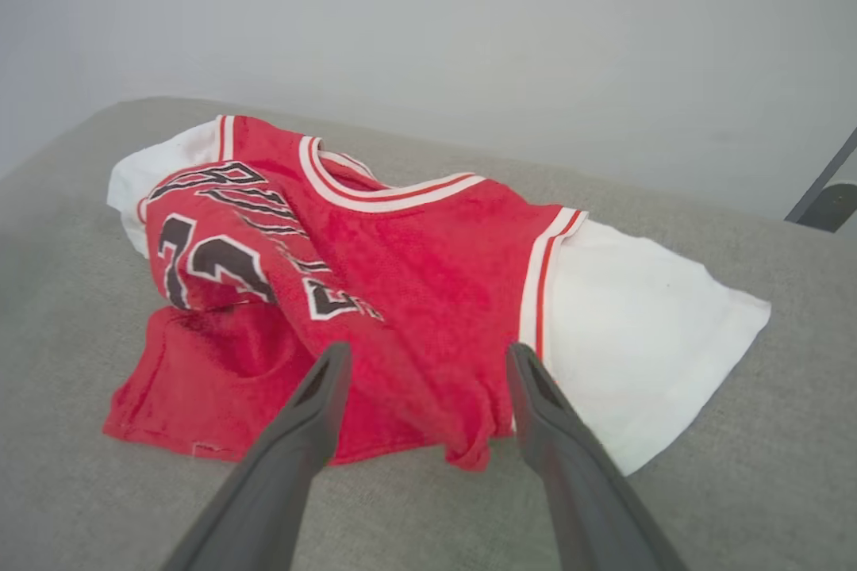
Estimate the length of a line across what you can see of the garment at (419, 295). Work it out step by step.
Actual span: about 33.1 cm
Opposite edges: (156, 284), (768, 310)
Apparent span = sqrt((768 - 156)^2 + (310 - 284)^2) = 613 px
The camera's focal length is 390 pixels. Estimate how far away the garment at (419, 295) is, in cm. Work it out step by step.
Distance from the camera = focal length * actual span / apparent span = 390 * 33.1 / 613 = 21.1 cm
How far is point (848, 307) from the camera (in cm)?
21.5
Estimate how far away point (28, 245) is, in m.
0.320
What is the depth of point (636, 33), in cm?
36.0
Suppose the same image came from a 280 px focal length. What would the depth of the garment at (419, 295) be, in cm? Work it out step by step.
Distance from the camera = focal length * actual span / apparent span = 280 * 33.1 / 613 = 15.1 cm
